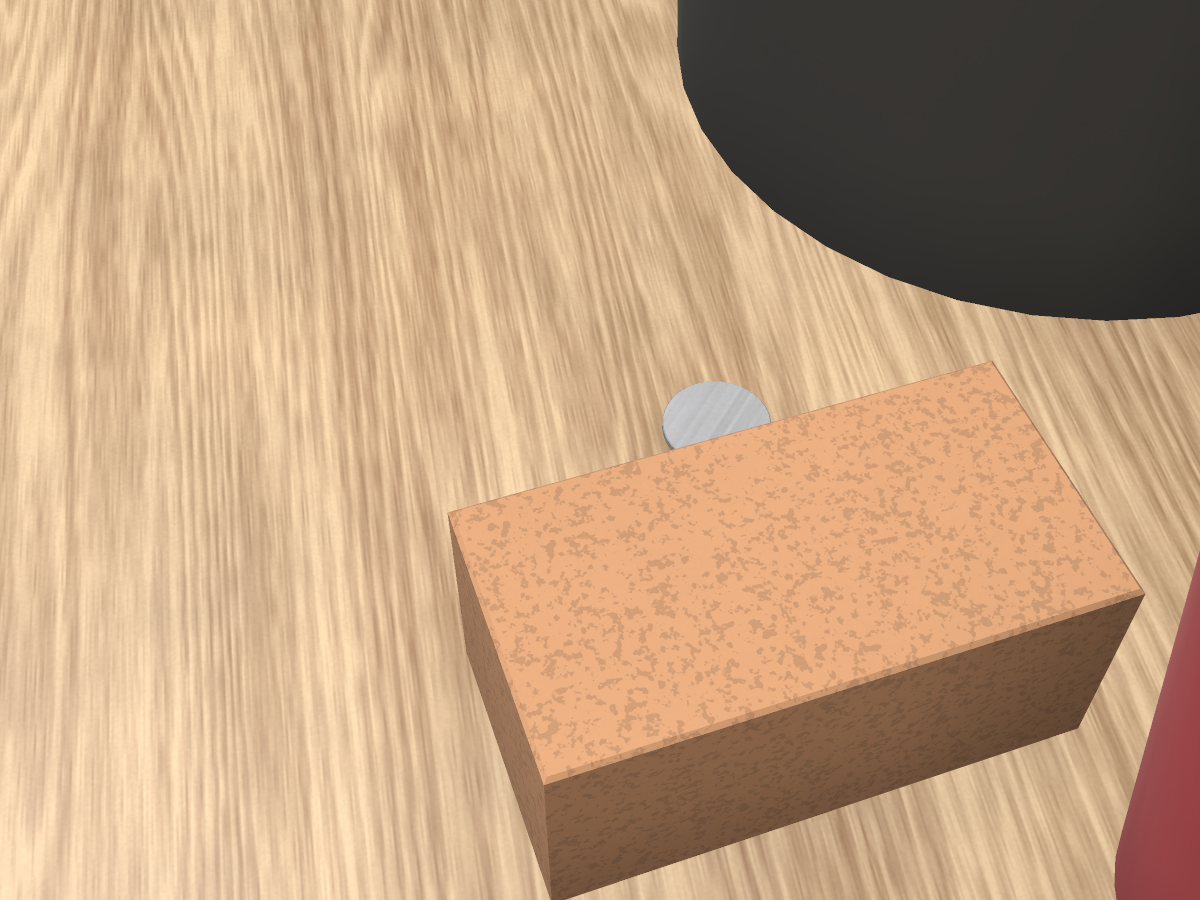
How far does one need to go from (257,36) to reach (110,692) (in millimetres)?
199

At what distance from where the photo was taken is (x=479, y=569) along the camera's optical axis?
263mm

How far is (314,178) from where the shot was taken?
392 millimetres

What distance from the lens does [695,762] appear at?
0.252 metres

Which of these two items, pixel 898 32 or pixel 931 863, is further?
pixel 898 32

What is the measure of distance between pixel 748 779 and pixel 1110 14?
0.514 feet

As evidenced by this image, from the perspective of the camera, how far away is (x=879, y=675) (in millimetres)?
251

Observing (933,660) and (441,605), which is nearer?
(933,660)

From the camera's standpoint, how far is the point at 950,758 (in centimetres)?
28.8

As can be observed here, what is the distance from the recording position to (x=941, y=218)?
13.76 inches

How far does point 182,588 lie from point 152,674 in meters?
0.020

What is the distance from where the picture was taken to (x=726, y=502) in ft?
0.890

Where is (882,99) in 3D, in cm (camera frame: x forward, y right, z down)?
(33.4, 6.0, -7.4)

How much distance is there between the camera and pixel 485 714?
301mm

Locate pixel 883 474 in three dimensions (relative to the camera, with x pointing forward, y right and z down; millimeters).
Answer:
(275, 49, 4)

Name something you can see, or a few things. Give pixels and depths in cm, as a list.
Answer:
- coin [710, 413]: 34.3 cm

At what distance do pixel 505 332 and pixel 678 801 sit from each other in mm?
135
